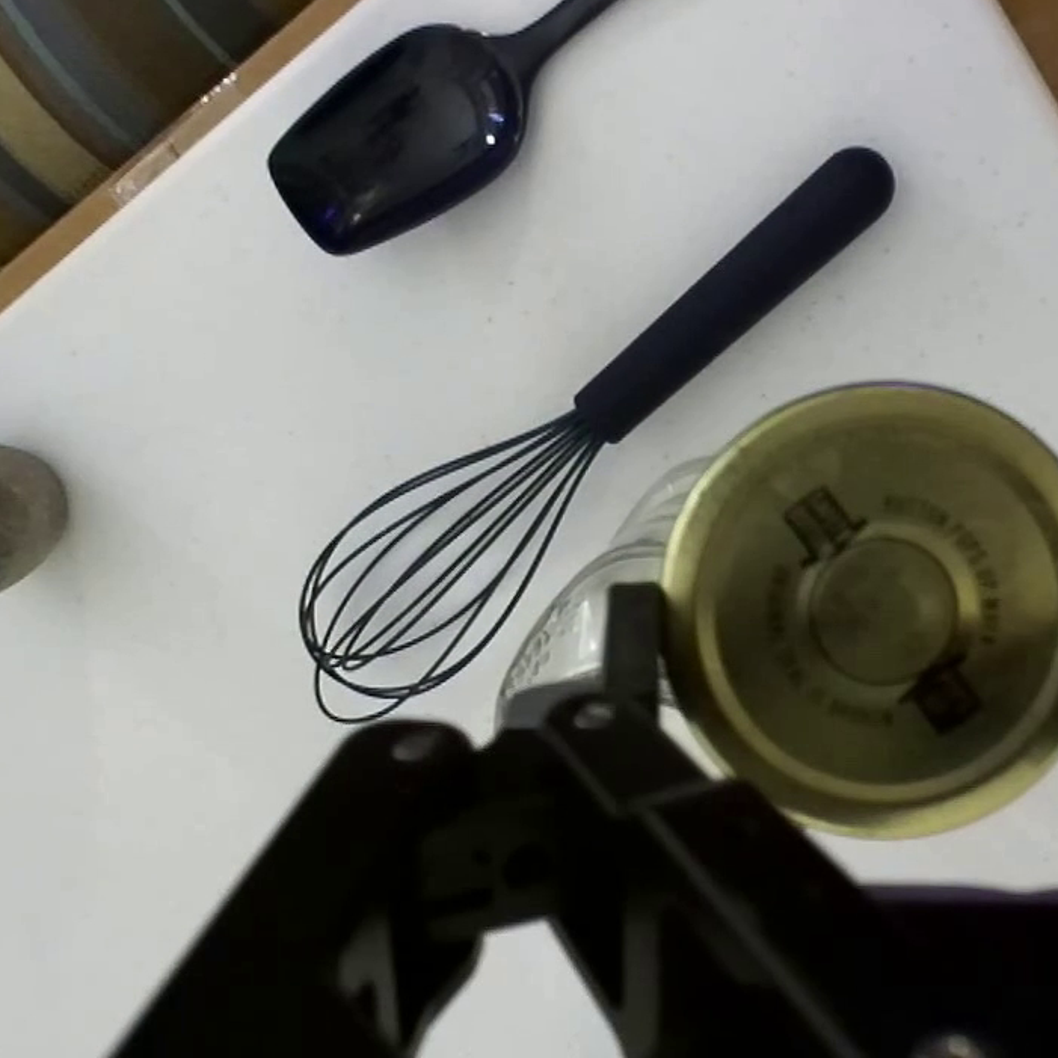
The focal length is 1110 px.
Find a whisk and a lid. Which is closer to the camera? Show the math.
Whisk: pixel (409, 595), depth ≈ 42.3 cm
Lid: pixel (886, 569), depth ≈ 15.5 cm
Comparison: 15.5 < 42.3
Closer: lid
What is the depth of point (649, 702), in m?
0.125
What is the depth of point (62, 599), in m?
0.455
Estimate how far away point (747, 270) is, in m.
0.356
